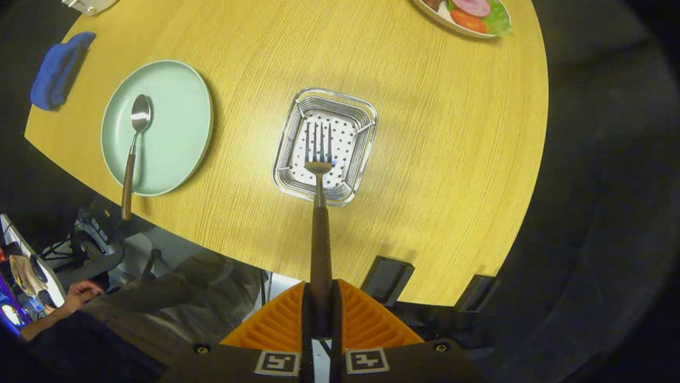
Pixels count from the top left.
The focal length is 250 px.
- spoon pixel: column 134, row 147
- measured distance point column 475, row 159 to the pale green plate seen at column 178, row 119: 409 mm
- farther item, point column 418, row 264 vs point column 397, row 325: point column 418, row 264
